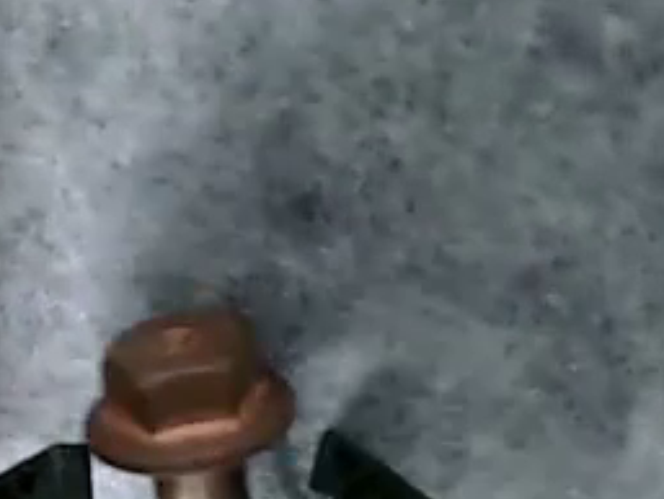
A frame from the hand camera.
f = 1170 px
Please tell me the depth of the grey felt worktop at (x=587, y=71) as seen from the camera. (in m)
0.120 metres
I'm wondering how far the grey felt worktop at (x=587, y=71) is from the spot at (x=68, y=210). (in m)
0.059 metres
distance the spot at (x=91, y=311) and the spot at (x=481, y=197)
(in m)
0.048 metres
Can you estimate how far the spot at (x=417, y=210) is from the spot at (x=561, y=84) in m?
0.019 metres
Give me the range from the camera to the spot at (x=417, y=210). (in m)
0.128 metres
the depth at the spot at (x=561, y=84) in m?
0.121 metres
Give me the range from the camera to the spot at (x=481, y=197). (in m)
0.126 metres
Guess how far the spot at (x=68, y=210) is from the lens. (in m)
0.136 metres
